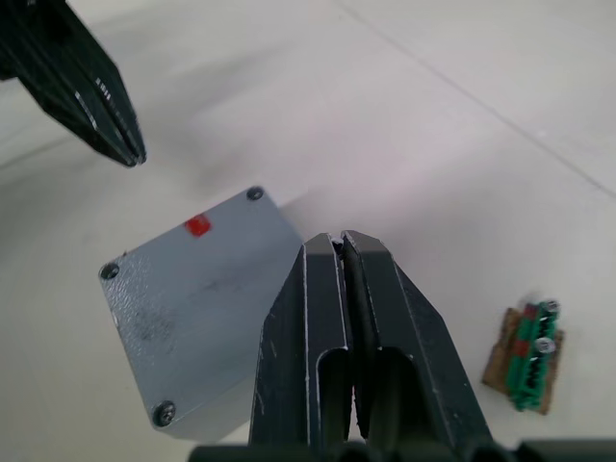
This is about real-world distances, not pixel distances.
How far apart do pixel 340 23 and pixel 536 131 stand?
0.20 metres

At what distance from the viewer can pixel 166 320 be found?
5.46 inches

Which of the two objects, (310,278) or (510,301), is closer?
(310,278)

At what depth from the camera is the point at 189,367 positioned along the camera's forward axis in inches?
5.05

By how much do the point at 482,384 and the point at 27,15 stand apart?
0.24 meters

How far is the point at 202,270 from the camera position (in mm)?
149

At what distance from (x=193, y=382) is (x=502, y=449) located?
100mm

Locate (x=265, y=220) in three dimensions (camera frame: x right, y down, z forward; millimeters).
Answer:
(-19, -3, 162)

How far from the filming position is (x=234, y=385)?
4.88 inches

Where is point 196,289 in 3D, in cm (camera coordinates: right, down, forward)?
(-4.3, 2.4, 14.4)

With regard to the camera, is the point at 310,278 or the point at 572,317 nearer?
the point at 310,278

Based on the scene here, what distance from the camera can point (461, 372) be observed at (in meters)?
0.06

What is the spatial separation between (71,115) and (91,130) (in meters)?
0.01

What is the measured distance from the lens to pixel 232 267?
149 mm

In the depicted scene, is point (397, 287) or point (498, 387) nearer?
point (397, 287)

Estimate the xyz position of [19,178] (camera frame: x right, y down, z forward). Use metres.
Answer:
(-0.202, -0.034, 0.259)

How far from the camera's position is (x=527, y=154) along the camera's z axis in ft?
0.77

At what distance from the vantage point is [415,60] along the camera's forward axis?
0.30 meters

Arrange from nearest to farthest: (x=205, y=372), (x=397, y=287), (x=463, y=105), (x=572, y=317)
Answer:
(x=397, y=287) < (x=205, y=372) < (x=572, y=317) < (x=463, y=105)

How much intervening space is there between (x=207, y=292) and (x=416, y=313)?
0.10 m

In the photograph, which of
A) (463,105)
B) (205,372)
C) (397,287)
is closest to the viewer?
(397,287)

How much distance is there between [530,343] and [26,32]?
9.44 inches

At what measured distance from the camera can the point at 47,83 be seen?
144mm
